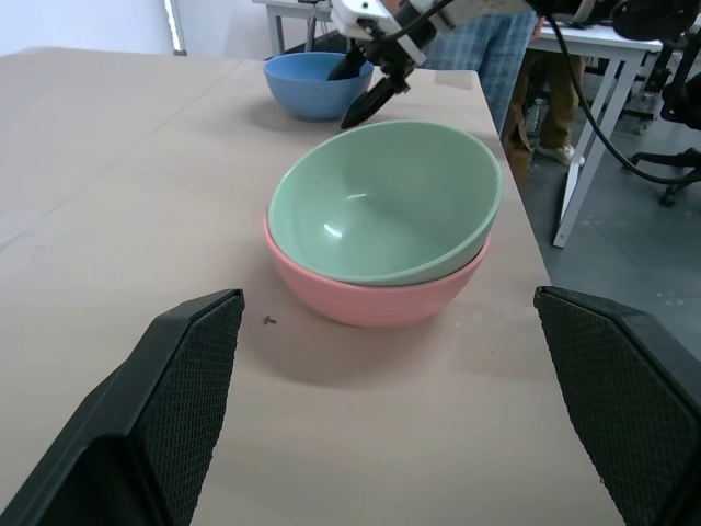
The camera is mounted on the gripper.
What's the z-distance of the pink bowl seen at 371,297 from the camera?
8.5 inches

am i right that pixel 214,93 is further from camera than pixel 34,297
yes

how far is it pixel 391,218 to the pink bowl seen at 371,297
4.3 inches

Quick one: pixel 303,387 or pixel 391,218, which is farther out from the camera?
pixel 391,218

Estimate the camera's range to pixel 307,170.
11.6 inches

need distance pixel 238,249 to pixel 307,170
3.3 inches

